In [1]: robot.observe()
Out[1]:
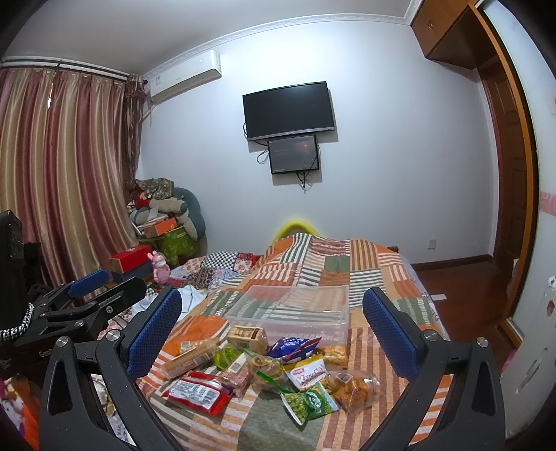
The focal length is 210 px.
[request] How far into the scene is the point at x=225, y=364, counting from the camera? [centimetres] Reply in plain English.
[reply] About 34.0cm.
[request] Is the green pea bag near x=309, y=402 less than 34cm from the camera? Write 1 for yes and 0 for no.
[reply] 1
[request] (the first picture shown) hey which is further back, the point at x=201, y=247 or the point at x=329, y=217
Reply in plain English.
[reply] The farther one is the point at x=201, y=247.
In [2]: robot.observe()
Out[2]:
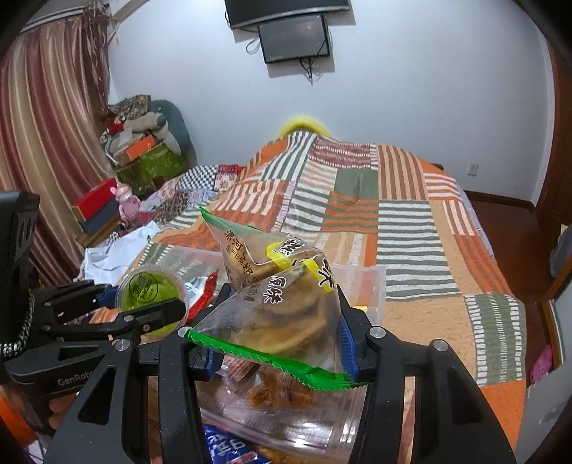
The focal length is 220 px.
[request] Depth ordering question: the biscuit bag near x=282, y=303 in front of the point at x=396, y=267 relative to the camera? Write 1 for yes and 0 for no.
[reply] 1
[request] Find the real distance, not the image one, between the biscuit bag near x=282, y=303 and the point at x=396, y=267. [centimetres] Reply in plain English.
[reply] The distance is about 28.3cm.
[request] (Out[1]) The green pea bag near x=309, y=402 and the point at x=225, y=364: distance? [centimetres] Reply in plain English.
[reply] Looks like 18.2cm.
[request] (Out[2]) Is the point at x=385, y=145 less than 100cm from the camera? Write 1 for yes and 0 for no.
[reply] 1
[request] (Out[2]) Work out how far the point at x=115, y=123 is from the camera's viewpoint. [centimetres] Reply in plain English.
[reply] Estimated at 131.1cm.
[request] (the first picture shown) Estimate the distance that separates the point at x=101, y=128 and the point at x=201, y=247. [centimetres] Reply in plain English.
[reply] About 162.4cm.
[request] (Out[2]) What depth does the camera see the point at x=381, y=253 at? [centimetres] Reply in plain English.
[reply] Looks like 33.9cm.
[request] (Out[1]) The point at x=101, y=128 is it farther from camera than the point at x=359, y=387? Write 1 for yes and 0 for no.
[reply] 1
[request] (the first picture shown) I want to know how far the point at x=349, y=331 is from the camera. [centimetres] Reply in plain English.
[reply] 40.5cm from the camera.
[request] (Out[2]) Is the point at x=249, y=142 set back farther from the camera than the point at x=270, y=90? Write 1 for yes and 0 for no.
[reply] 1
